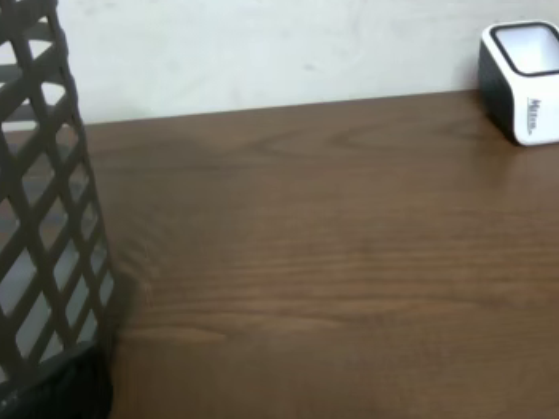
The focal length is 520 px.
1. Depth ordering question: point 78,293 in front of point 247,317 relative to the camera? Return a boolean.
True
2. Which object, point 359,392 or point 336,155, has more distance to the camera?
Point 336,155
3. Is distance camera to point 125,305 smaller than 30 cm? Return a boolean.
False
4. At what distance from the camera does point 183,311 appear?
About 35.4 cm
